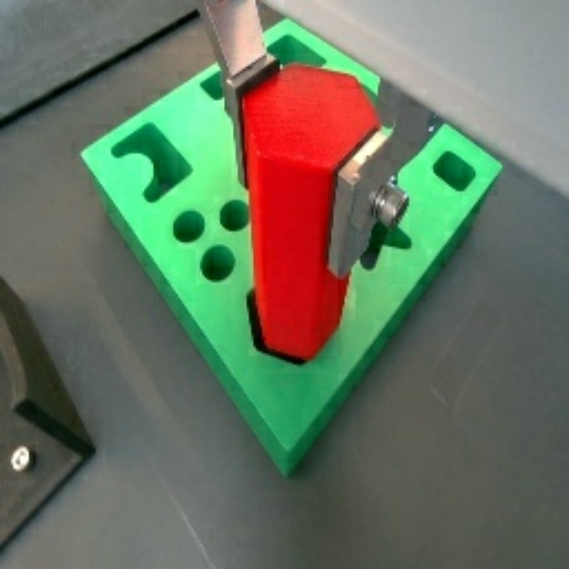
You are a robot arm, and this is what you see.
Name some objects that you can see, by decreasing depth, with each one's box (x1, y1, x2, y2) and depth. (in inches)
1. green shape sorter board: [82, 20, 500, 476]; 12.2 in
2. black plastic part: [0, 278, 96, 549]; 6.7 in

